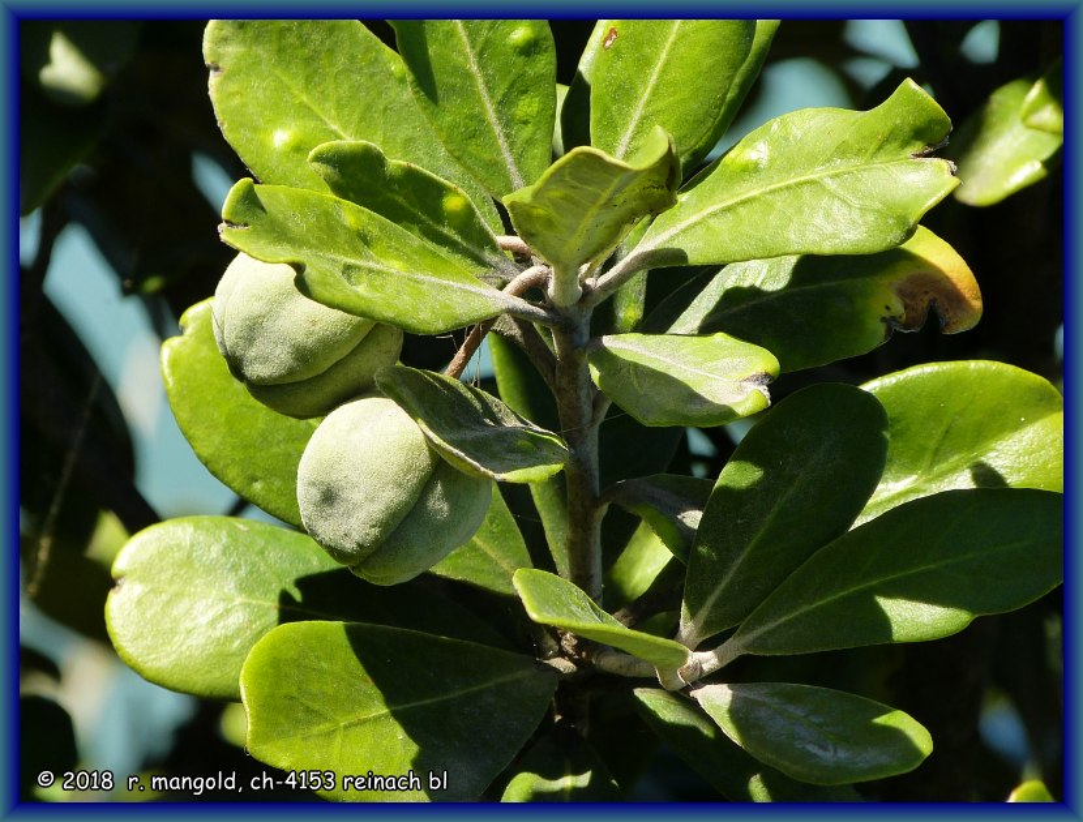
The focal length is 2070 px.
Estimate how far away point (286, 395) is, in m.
0.268
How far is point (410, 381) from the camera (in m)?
0.253
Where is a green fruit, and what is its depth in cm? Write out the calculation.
Location: (385, 493)
Edge pixels: (312, 435), (453, 549)
Size in the image = √((453 − 312)² + (549 − 435)²) = 181 px
Actual size ≈ 2.3 cm
Distance from the camera = focal length × actual size / size in the image = 2070 × 2.3 / 181 = 26.3 cm
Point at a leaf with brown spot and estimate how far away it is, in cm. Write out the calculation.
Location: (834, 300)
Edge pixels: (654, 321), (977, 287)
Size in the image = √((977 − 654)² + (321 − 287)²) = 325 px
Actual size ≈ 4.4 cm
Distance from the camera = focal length × actual size / size in the image = 2070 × 4.4 / 325 = 28.0 cm
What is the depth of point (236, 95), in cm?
27.4
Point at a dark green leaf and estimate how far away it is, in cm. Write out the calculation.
Location: (243, 599)
Edge pixels: (106, 603), (497, 634)
Size in the image = √((497 − 106)² + (634 − 603)²) = 392 px
Actual size ≈ 5.7 cm
Distance from the camera = focal length × actual size / size in the image = 2070 × 5.7 / 392 = 30.1 cm
